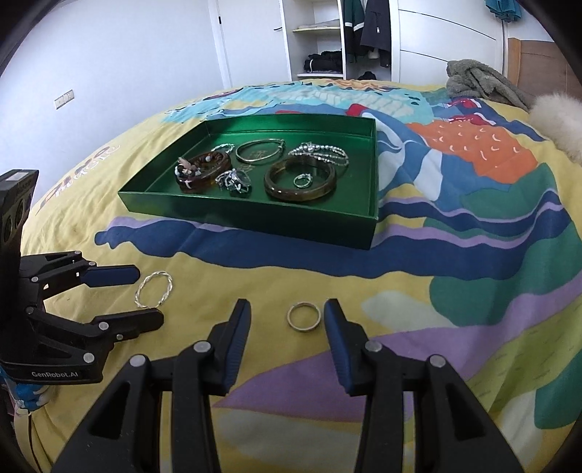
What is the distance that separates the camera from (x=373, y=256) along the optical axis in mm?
153

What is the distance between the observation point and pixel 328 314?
10.8 cm

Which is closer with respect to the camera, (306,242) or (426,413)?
(426,413)

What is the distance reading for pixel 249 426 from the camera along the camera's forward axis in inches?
3.47

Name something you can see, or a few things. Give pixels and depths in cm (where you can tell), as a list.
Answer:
- tray (254, 215): 17.6 cm
- open wardrobe (327, 39)
- small silver ring (303, 316)

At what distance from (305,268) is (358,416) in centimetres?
10.5

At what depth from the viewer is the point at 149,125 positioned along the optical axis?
0.628 meters

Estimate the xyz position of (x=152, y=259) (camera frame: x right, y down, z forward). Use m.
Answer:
(-0.128, 0.014, 0.183)

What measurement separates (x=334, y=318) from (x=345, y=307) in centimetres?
3.6

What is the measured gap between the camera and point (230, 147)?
311mm

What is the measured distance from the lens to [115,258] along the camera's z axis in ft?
0.626

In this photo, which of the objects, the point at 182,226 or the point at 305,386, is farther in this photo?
the point at 182,226

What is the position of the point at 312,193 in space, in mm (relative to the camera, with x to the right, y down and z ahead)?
(23, -48, 204)

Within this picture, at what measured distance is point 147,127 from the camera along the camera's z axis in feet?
2.014

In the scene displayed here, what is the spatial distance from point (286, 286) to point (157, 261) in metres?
0.123

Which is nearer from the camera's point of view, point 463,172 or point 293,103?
point 463,172

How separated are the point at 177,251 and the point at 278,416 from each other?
0.159 meters

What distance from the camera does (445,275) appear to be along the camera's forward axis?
0.413ft
